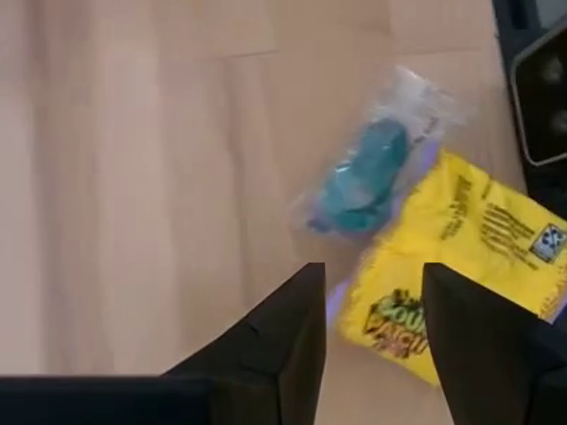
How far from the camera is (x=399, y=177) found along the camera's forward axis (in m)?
0.166

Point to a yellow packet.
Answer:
(463, 267)

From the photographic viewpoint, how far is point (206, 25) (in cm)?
17.9

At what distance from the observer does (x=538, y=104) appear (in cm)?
15.1

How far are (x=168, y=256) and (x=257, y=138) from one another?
54 mm

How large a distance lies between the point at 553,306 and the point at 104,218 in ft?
0.528

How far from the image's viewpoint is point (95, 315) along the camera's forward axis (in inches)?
6.57

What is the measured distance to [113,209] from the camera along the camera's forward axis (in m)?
0.171

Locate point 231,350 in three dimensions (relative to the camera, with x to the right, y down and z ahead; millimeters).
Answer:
(-7, 20, 66)

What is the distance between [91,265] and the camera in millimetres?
169

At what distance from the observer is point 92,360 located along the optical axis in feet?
0.541

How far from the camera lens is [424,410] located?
15.9 cm

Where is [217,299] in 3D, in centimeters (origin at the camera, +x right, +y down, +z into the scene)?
(-2.3, 3.1, 16.6)

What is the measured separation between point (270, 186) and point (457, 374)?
0.343 ft

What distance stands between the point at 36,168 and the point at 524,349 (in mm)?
171
